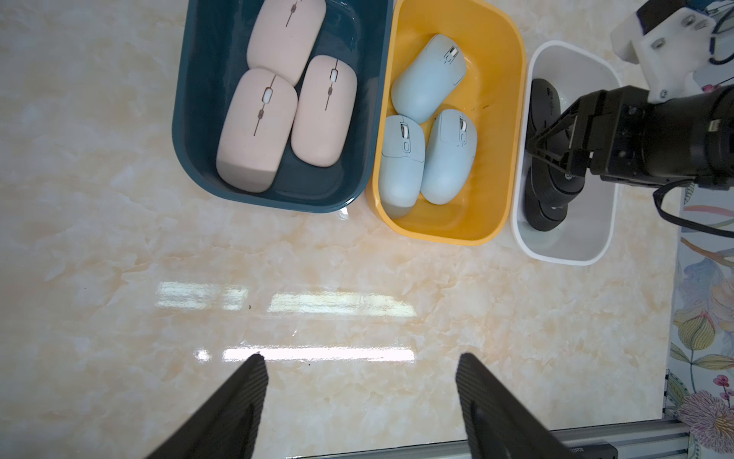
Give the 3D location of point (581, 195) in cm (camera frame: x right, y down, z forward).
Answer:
(30.9, -3.8, 36.5)

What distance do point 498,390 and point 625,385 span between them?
1.922 feet

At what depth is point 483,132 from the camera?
0.331 m

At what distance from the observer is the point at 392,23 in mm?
245

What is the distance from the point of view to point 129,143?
24.5cm

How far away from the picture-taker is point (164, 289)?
25.4 cm

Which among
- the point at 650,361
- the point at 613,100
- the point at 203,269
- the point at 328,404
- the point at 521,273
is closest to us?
the point at 613,100

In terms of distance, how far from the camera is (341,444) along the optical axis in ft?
1.000

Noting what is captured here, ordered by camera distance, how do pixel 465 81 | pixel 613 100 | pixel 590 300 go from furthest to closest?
pixel 590 300
pixel 465 81
pixel 613 100

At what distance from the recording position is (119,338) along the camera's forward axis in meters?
0.245

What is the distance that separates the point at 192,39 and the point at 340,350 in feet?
1.025

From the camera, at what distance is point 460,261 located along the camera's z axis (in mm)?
346

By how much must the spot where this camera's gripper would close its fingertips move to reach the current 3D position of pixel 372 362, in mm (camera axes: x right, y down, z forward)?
(10, 108, 219)

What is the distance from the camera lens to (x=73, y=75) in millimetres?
233

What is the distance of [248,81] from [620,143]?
325 millimetres

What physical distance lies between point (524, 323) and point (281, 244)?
35.7cm

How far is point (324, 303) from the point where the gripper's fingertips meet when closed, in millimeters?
210

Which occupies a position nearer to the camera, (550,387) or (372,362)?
(372,362)

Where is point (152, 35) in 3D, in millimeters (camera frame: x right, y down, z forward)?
(-205, -172, 249)

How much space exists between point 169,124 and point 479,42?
35.8cm

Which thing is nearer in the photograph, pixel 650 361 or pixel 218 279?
pixel 218 279

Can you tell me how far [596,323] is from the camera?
417 millimetres

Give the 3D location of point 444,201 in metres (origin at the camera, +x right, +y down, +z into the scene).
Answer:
(0.100, -0.027, 0.320)

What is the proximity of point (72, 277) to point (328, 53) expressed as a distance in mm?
326

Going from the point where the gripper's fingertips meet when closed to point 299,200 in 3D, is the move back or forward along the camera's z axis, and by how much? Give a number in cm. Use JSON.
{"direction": "forward", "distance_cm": 18.6}

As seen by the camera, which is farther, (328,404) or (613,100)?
(328,404)

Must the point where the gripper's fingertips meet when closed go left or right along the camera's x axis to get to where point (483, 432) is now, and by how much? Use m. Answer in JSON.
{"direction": "right", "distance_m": 0.037}
